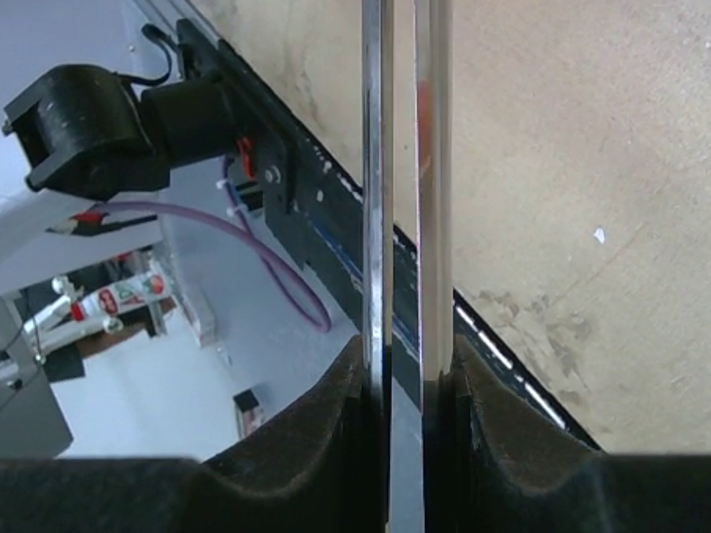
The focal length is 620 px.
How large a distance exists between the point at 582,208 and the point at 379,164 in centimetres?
15.0

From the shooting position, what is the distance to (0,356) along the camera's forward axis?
1234 mm

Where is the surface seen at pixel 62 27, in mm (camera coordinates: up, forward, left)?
(260, 703, 317)

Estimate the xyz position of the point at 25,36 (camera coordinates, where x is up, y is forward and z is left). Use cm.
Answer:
(24.5, 69.3, 35.0)

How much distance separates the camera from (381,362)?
4.52 inches

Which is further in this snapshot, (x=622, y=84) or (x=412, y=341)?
(x=412, y=341)

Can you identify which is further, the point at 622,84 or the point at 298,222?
the point at 298,222

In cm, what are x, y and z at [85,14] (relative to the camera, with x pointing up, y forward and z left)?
(27.6, 70.8, 29.4)

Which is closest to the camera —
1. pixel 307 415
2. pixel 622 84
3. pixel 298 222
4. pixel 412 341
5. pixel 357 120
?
pixel 307 415

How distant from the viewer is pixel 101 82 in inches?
17.45

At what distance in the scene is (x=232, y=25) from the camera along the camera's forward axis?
0.47 meters

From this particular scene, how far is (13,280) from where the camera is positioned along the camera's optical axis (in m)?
1.09

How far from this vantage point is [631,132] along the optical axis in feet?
0.66

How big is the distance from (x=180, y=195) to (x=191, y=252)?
9.6 centimetres

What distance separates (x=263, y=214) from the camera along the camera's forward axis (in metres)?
0.56

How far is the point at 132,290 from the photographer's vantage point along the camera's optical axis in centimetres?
134.8

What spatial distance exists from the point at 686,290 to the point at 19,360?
51.46 inches

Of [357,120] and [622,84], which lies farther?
[357,120]

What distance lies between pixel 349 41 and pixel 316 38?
40mm

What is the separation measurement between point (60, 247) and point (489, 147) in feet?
3.26

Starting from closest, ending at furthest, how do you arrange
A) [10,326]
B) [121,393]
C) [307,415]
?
1. [307,415]
2. [10,326]
3. [121,393]

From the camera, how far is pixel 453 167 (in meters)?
0.30
